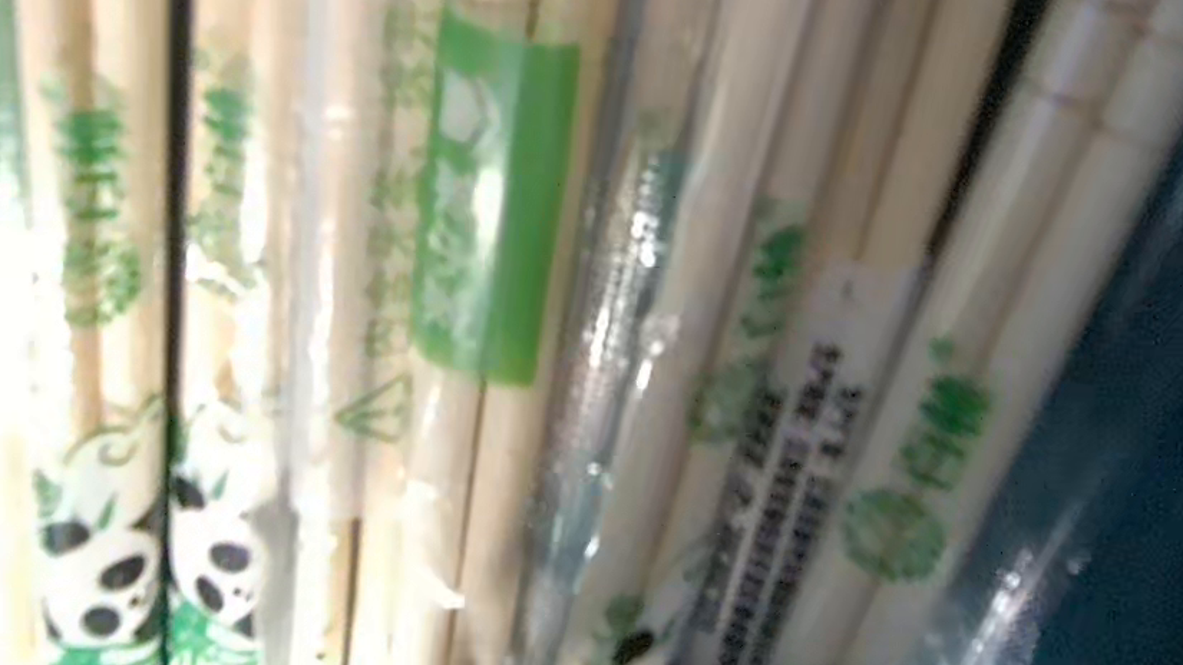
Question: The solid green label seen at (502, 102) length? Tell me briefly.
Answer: Approximately 2.7 cm.

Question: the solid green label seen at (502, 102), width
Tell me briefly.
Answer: Roughly 1.2 cm.

